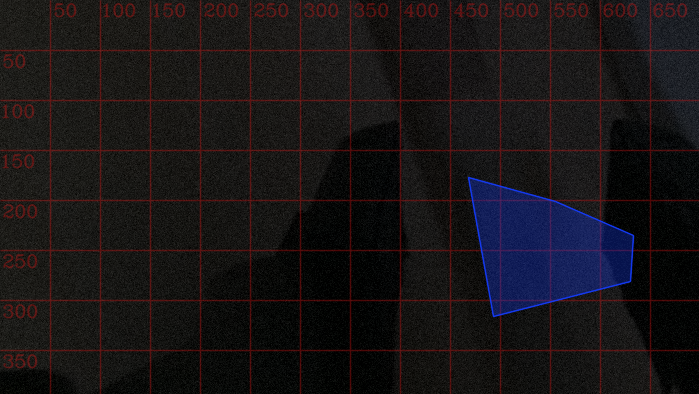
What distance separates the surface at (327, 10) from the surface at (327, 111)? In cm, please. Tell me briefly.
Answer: The distance of the surface at (327, 10) from the surface at (327, 111) is about 2.1cm.
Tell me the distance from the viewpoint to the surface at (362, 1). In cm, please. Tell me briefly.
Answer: Relative to the camera, the surface at (362, 1) sits at a depth of 13.0cm.
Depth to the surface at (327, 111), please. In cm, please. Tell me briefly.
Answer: Seen from the camera, the surface at (327, 111) lies at a depth of 13.1cm.
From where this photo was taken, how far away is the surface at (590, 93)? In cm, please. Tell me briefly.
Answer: Seen from the camera, the surface at (590, 93) lies at a depth of 12.8cm.
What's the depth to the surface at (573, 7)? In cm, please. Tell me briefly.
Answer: From the viewpoint of this photo, the surface at (573, 7) is 12.8cm away.
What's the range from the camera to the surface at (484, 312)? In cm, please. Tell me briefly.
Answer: The distance from the camera to the surface at (484, 312) is 13.0cm.
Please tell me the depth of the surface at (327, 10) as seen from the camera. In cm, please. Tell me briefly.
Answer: The camera is separated from the surface at (327, 10) by 13.0cm.
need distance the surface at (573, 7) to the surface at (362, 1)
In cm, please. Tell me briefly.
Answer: A straight line from the surface at (573, 7) to the surface at (362, 1) would be 4.4cm long.
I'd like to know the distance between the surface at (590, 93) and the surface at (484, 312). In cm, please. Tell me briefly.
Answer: The surface at (590, 93) and the surface at (484, 312) sit about 5.0cm from each other.
